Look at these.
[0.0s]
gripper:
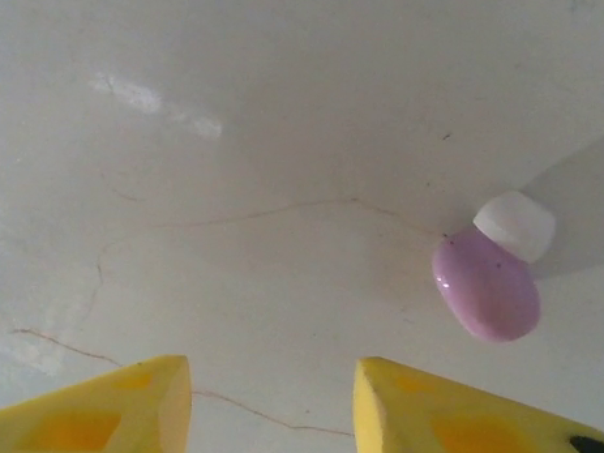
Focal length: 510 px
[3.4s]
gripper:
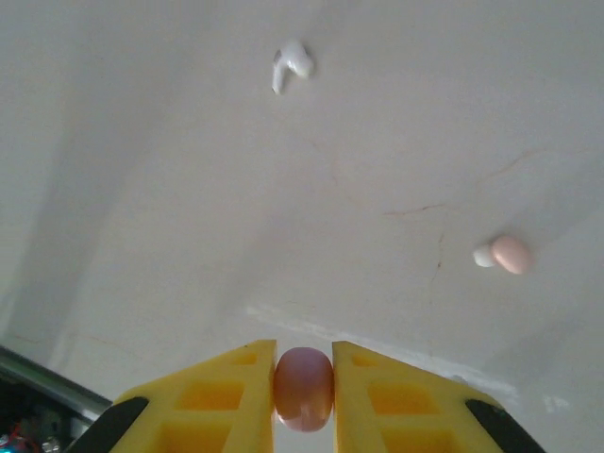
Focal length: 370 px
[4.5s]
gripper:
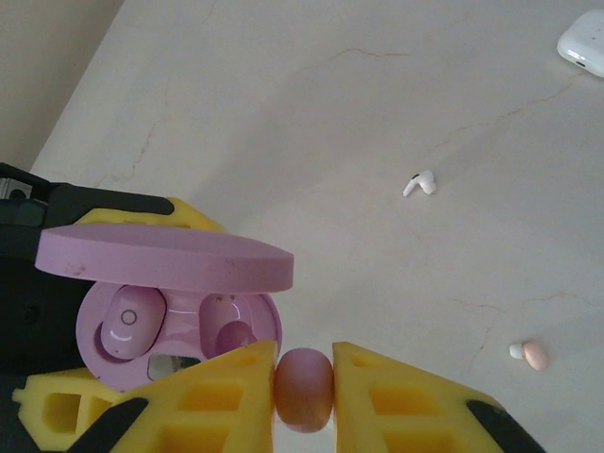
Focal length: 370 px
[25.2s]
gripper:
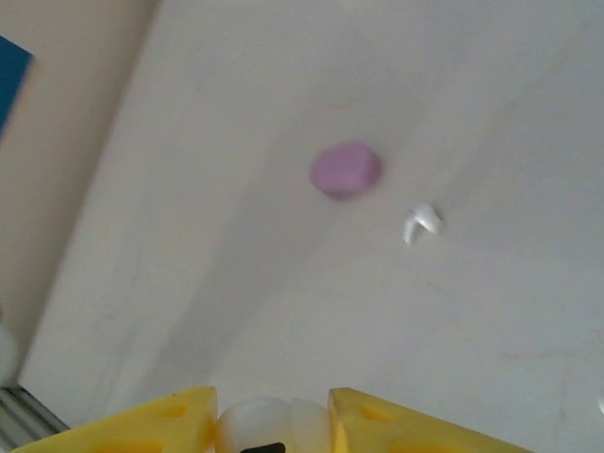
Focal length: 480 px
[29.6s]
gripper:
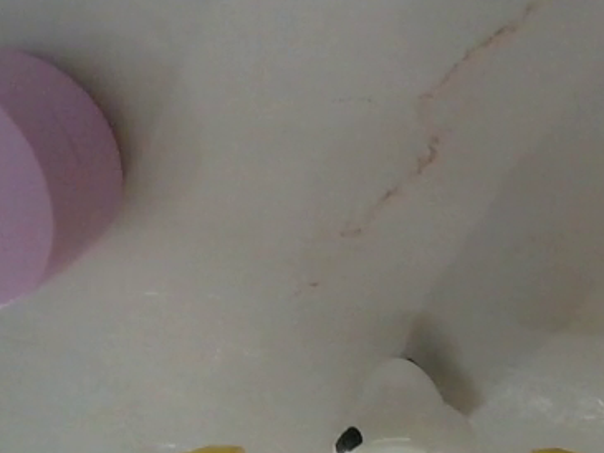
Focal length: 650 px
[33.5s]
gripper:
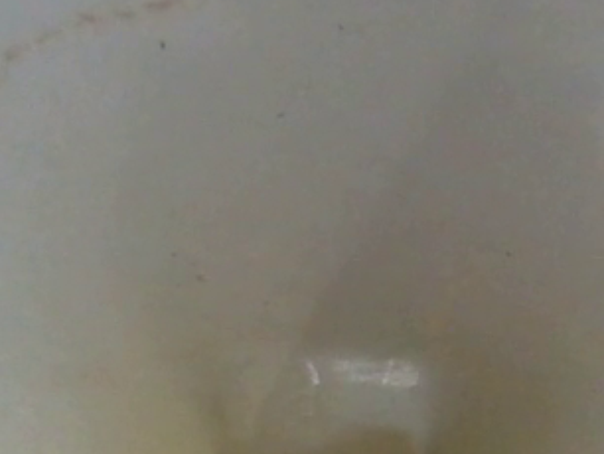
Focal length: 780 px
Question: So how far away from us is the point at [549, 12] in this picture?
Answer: 6.6cm

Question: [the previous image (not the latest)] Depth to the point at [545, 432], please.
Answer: 11.3cm

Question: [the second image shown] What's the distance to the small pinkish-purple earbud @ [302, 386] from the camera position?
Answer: 8.3cm

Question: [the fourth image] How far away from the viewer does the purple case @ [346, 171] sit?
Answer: 40.3cm

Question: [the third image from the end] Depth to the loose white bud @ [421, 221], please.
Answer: 36.6cm

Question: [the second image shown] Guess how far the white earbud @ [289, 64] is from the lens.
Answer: 23.0cm

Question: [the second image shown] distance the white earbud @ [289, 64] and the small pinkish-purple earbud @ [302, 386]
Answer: 20.1cm

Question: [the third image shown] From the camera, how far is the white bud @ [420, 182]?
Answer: 34.6cm

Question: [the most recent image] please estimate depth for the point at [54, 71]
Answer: 7.1cm

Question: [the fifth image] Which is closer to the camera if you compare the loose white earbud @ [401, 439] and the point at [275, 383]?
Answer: the loose white earbud @ [401, 439]

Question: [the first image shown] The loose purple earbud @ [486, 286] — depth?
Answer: 9.8cm

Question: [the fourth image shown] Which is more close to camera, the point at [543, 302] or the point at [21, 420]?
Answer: the point at [543, 302]

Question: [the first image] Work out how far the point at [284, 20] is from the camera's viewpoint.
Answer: 8.5cm

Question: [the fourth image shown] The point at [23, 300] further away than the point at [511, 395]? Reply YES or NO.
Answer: YES

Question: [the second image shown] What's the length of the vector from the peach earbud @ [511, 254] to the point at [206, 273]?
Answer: 20.4cm

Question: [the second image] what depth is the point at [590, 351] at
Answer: 19.4cm

